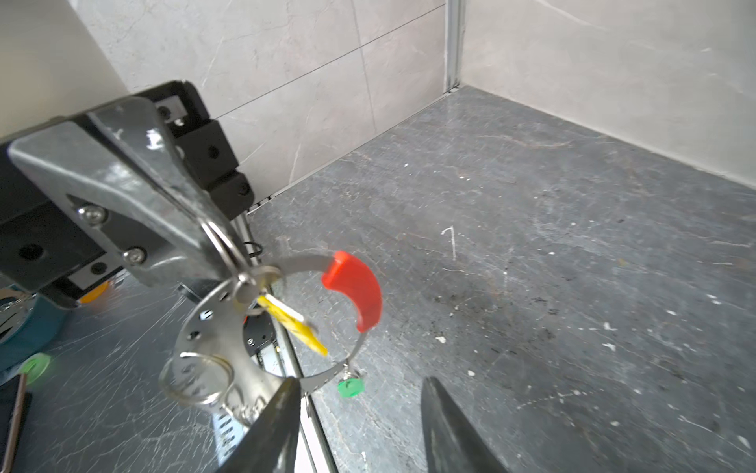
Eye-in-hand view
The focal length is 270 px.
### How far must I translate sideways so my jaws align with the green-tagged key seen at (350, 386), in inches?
Left 0.5 in

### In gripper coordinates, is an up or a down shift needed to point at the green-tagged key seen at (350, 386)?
Down

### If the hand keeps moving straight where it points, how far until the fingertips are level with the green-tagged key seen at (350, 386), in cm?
17.5 cm

